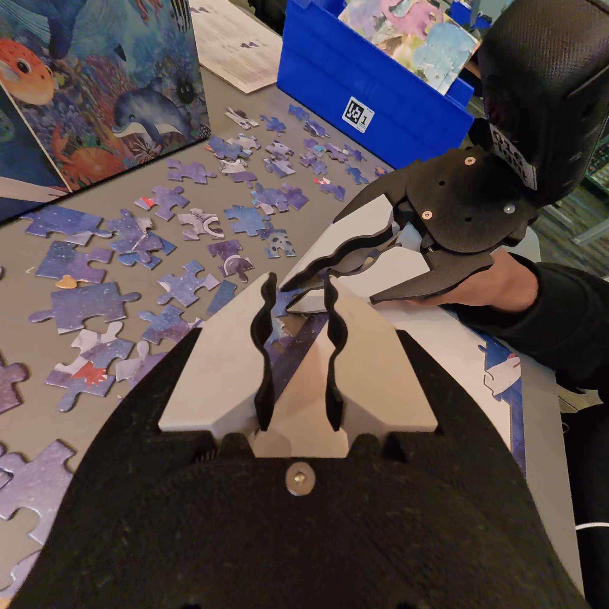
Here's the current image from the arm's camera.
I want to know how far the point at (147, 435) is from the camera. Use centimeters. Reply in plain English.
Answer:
6.1 cm.
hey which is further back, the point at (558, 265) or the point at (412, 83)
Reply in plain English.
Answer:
My answer is the point at (412, 83).
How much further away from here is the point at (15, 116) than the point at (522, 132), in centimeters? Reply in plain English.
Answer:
3.9 cm behind.
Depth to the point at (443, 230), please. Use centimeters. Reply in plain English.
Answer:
15.6 cm from the camera.
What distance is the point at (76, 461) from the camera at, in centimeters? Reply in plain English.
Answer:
Approximately 11.7 cm.
